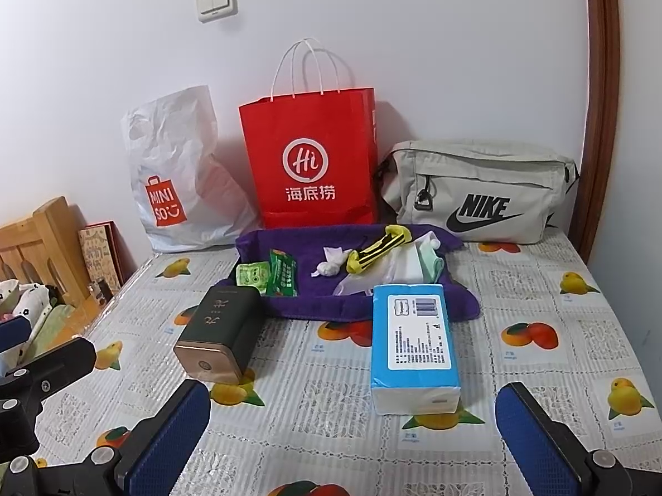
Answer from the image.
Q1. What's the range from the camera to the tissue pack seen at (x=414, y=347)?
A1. Depth: 35.0cm.

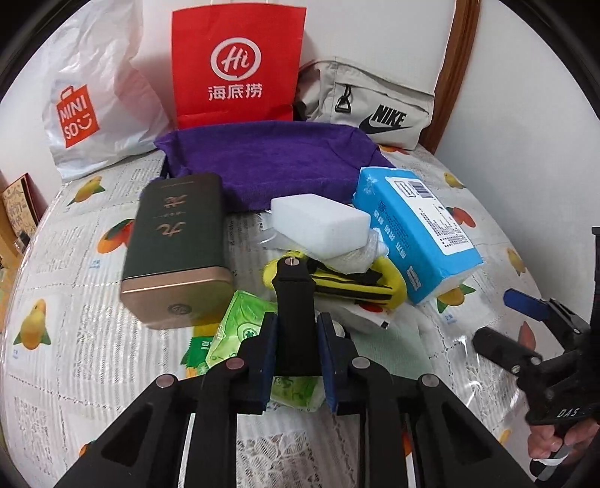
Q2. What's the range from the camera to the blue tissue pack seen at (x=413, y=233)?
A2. Depth: 19.3cm.

